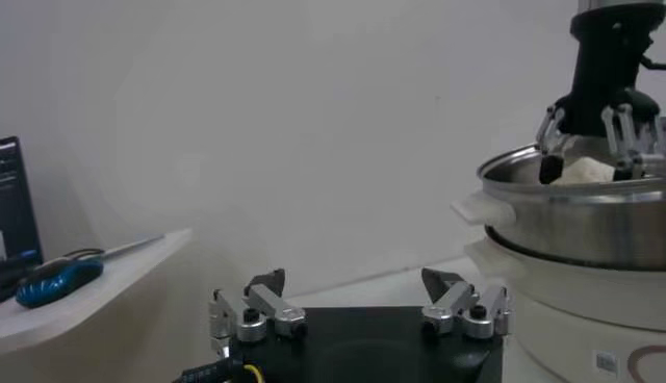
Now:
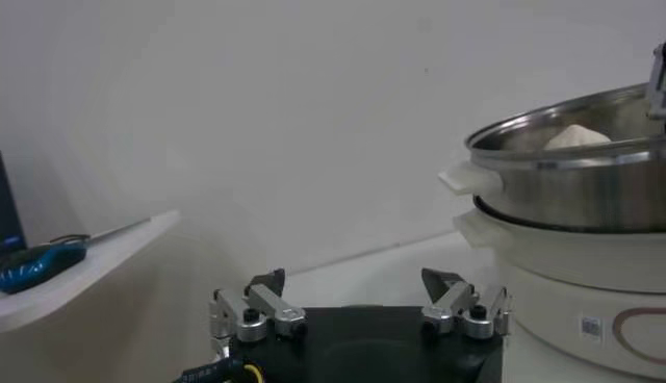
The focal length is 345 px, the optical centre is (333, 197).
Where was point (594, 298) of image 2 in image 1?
[608, 333]
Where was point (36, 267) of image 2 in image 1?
[57, 283]
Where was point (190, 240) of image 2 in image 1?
[202, 258]
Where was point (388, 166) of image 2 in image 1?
[399, 189]
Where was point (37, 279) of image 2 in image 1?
[57, 294]
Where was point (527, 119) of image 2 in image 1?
[538, 149]
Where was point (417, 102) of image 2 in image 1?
[429, 128]
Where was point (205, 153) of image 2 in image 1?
[220, 173]
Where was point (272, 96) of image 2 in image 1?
[287, 119]
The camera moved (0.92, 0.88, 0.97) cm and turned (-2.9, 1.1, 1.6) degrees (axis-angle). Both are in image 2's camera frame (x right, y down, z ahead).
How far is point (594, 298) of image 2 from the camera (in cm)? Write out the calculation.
Same point in image 1: (608, 333)
Lens distortion: small
With the camera's turn undone = (608, 333) rotated by (2.9, -1.1, -1.6) degrees = (596, 304)
Shift in y = 304 - 298 = 6 px, too small to triangulate
Estimated depth ≈ 29.1 cm
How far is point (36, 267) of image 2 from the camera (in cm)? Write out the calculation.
Same point in image 1: (57, 283)
Lens distortion: small
With the camera's turn undone = (57, 283) rotated by (2.9, -1.1, -1.6) degrees = (52, 274)
Shift in x = 52 - 36 = 16 px
Pixels from centre = 52 - 333 = -281 px
Depth = (focal length * move right - pixels from centre * move ahead) / shift = (345 * 0.92 - (-281) * 0.97) / 16 = (317.4 - (-272.57)) / 16 = 589.97 / 16 = 36.9 cm
